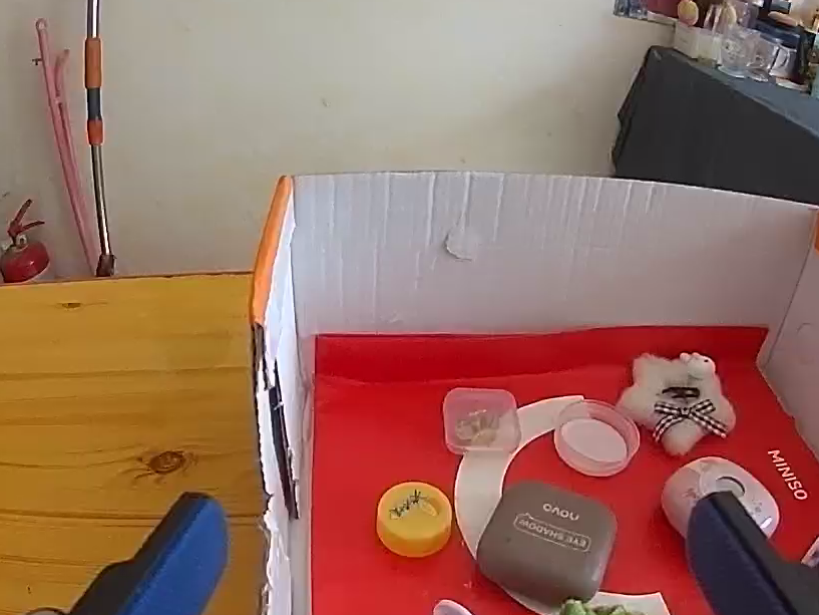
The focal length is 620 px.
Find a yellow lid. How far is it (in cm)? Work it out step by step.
Position in the image: (416, 519)
Edge pixels: (375, 520), (452, 520)
Size in the image = 452 - 375 = 77 px
Physical size ≈ 2.9 cm
Distance = focal length × physical size / size in the image = 620 × 2.9 / 77 = 23.4 cm
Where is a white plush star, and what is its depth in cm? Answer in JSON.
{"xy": [677, 401], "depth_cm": 29.2}
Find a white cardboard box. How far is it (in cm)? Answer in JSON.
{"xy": [506, 256], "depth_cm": 28.4}
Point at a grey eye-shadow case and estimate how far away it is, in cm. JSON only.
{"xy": [546, 542], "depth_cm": 21.4}
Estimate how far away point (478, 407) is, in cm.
27.6
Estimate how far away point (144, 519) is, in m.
0.23
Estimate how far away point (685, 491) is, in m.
0.24
